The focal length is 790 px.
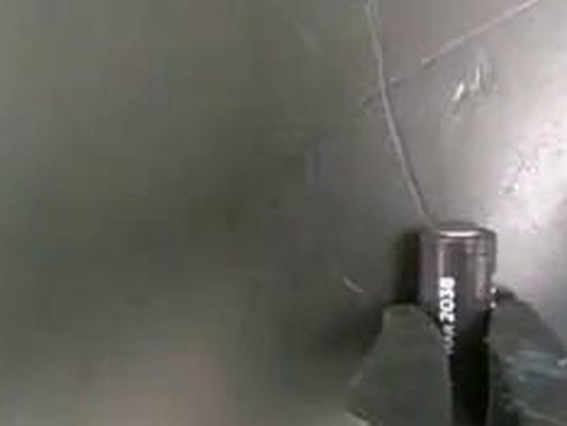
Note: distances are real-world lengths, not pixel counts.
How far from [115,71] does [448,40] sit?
46 millimetres

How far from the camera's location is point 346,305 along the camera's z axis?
0.11m

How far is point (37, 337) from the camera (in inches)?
4.46

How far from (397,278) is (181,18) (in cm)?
4.6

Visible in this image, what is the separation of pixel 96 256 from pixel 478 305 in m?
0.05

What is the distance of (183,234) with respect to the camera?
0.11 m

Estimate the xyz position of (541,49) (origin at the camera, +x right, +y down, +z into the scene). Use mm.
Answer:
(36, -23, 106)

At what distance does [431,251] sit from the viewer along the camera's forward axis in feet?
0.34

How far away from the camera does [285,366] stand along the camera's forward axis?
0.11m

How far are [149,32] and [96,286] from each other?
0.04 meters

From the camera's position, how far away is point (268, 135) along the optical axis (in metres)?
0.11

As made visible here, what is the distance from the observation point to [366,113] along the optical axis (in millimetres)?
108

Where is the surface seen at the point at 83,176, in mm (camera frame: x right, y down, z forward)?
(-27, -5, 110)

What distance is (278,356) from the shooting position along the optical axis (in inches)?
4.41

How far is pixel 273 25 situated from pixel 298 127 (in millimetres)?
14

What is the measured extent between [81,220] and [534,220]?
63mm

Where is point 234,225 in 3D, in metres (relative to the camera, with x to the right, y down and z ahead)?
(-0.006, 0.002, 0.110)

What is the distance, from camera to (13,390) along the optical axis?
11.4 cm
